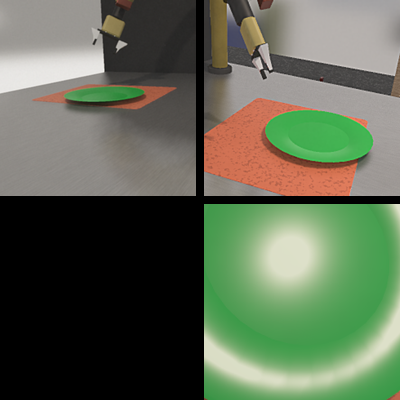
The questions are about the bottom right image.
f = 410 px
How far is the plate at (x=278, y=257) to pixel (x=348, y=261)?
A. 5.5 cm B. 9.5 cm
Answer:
A. 5.5 cm
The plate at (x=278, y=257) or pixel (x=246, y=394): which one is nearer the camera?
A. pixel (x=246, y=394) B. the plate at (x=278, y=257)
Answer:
A. pixel (x=246, y=394)
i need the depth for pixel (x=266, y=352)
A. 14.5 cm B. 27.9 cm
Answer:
B. 27.9 cm
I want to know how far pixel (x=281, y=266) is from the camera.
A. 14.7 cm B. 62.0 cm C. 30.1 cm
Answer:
C. 30.1 cm
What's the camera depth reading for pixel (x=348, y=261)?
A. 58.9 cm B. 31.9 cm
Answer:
B. 31.9 cm
